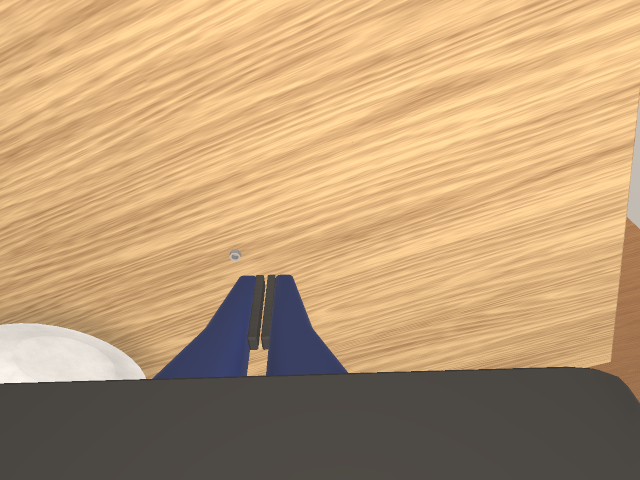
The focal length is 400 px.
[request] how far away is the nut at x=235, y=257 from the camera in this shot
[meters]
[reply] 0.377 m
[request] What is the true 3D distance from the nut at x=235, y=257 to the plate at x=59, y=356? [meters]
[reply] 0.263 m
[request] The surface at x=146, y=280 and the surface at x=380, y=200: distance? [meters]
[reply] 0.241 m
